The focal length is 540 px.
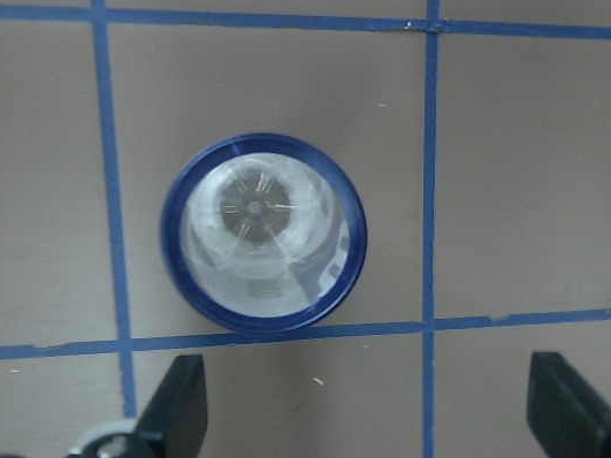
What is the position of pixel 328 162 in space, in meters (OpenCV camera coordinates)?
(0.009, -0.025, 0.205)

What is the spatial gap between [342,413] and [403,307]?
101 millimetres

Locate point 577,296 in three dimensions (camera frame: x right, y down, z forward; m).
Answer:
(0.235, 0.058, 0.456)

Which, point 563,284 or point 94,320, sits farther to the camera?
point 563,284

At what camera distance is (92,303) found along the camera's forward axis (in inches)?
16.08

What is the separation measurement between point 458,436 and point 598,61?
33.6 cm

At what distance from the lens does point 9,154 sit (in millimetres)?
390

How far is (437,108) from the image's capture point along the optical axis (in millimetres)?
422

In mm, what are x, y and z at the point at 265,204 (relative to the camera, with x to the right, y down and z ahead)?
(-31, -19, 415)

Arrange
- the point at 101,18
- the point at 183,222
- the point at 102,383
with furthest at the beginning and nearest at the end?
1. the point at 102,383
2. the point at 101,18
3. the point at 183,222

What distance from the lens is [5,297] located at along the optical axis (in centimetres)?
40.1

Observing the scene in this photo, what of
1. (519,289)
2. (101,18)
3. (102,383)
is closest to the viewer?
(101,18)

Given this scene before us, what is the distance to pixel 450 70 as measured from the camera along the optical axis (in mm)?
420

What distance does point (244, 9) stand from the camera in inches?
15.65

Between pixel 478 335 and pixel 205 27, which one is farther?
pixel 478 335

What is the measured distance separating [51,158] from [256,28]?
175 mm

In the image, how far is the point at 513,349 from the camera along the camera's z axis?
45.4 centimetres

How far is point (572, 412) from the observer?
0.378 ft

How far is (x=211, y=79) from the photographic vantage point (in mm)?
400

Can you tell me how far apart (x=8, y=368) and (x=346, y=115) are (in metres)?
0.317

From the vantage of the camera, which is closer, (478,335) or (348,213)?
(348,213)

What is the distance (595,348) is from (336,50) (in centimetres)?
33.9

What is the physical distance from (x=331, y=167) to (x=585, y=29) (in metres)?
0.342
